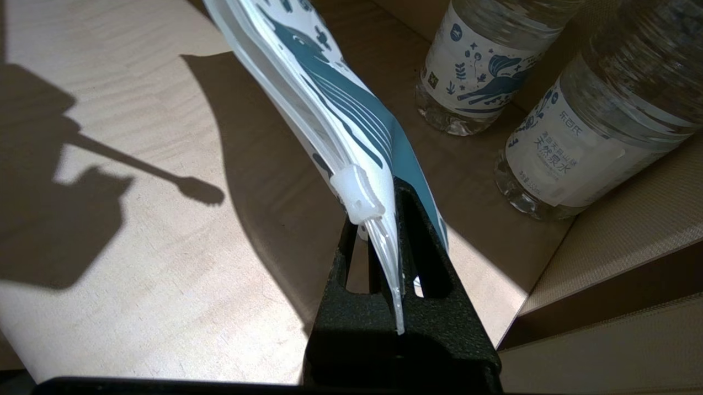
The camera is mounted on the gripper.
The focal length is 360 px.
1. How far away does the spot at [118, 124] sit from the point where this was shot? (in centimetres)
22.1 cm
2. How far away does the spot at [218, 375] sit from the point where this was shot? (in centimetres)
16.5 cm
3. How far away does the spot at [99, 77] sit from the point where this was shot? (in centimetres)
23.8 cm
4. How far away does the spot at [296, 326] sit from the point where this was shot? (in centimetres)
18.2 cm
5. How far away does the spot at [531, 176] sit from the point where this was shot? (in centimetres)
22.4 cm
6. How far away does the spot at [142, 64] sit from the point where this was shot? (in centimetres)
25.2 cm
